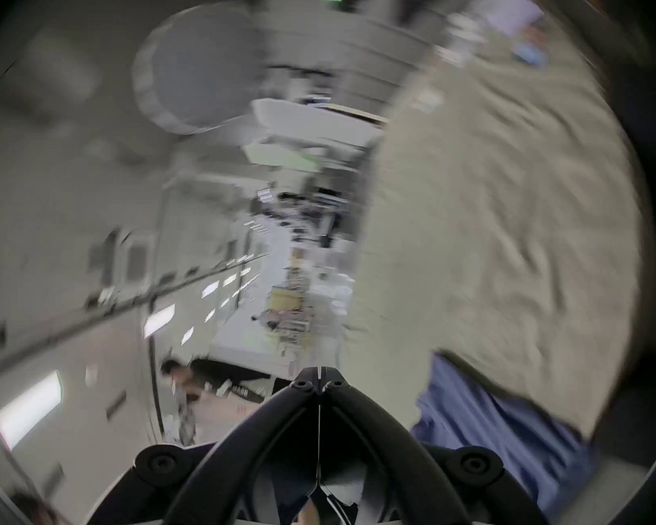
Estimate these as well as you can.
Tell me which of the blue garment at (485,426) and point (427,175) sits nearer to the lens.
The blue garment at (485,426)
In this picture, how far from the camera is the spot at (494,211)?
Approximately 322 millimeters
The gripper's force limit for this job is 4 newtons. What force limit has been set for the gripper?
The gripper's force limit is set to 4 newtons.
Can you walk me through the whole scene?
A black gripper reaches in from the bottom of a tilted, slightly blurry wide-angle view of a large indoor room. On the right is a broad beige fabric-covered surface with a crumpled blue cloth near its lower edge. On the left, bright ceiling lights, a person in a dark top and cluttered work areas stretch into the background.
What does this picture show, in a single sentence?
A black gripper is near a beige fabric-covered surface with a crumpled blue cloth on it, in a large, brightly lit room with a person in the background.
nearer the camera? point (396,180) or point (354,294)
Point (396,180)
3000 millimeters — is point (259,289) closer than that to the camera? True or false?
False
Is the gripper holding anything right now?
Nothing that can be clearly seen.
